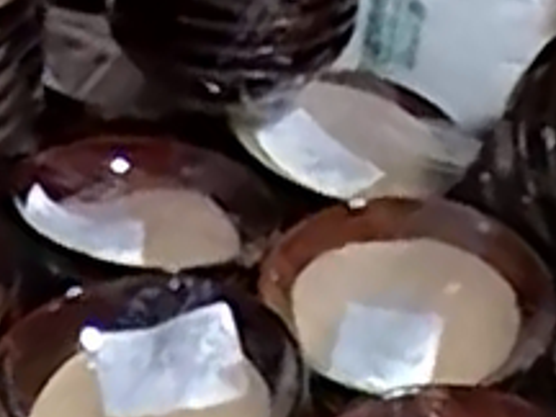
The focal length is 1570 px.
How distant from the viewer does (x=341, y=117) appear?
948 millimetres

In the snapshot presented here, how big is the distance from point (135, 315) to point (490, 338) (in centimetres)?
18.7

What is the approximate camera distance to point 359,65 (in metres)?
0.973

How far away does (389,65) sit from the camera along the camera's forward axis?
0.970 meters

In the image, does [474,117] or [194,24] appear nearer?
[194,24]

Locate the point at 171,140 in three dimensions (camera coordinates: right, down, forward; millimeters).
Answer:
(-59, -38, 868)

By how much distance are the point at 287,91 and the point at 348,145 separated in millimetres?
67

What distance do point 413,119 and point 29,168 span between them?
0.236m

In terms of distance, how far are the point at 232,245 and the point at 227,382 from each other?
11.1cm

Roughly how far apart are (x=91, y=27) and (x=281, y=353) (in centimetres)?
30.1

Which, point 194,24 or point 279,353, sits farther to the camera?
point 194,24

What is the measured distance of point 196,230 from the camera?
828mm

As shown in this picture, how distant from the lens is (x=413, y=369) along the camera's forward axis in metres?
0.783

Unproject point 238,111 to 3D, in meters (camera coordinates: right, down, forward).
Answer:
(-0.022, -0.053, 0.865)

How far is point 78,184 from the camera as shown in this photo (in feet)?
2.774

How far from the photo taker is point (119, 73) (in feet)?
3.044

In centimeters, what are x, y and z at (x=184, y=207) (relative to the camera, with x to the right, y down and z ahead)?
(-5.0, -0.1, 83.8)

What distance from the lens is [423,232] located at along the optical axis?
32.54 inches

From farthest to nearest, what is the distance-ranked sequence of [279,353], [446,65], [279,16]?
[446,65], [279,16], [279,353]

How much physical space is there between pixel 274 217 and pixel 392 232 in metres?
0.069

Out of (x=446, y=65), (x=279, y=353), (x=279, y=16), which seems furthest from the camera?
(x=446, y=65)

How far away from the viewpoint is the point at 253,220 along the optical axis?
0.830m

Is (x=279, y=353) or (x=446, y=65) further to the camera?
(x=446, y=65)
